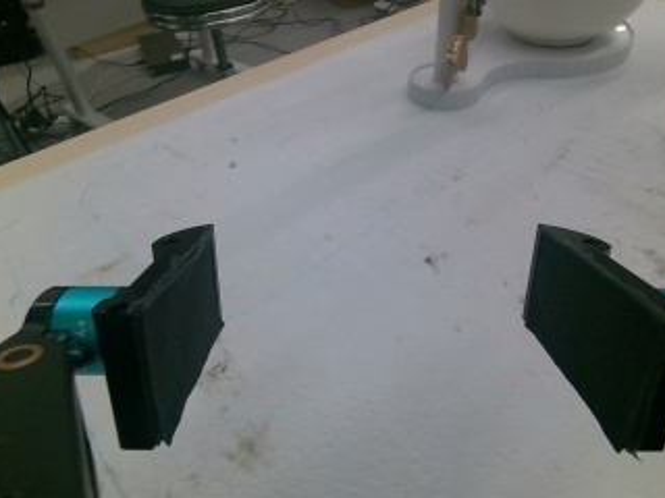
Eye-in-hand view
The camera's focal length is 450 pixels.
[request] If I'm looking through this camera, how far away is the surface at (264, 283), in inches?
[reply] 9.2 in
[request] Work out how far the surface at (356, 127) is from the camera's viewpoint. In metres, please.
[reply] 0.340 m
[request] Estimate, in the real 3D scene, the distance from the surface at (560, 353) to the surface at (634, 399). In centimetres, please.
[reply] 2.1 cm
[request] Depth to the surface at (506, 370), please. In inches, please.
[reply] 7.5 in
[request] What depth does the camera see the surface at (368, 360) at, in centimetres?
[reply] 19.7 cm
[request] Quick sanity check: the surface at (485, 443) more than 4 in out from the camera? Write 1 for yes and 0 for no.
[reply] 1
